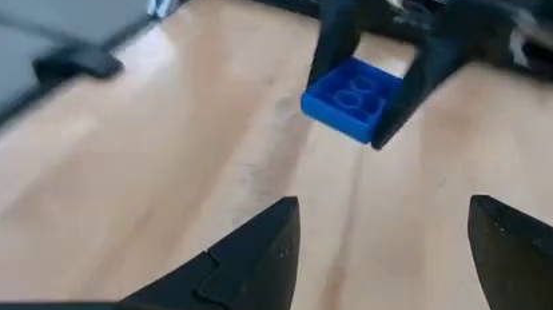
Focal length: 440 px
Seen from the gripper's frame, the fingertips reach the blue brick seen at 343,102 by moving 1 centimeter to the left, 0 centimeters up and 9 centimeters forward.
